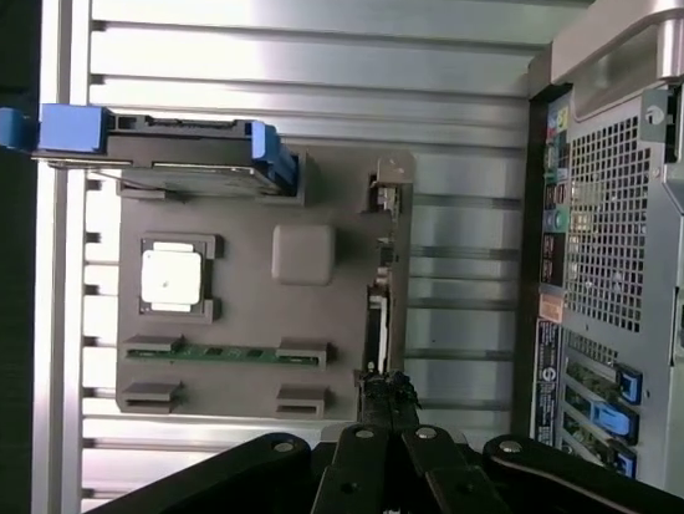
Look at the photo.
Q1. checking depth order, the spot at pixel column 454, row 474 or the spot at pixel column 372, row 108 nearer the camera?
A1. the spot at pixel column 454, row 474

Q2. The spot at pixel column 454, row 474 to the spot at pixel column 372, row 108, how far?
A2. ~323 millimeters

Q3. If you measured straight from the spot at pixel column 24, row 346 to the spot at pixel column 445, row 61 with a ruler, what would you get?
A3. ~1267 millimeters

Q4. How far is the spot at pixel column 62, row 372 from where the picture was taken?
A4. ~388 millimeters

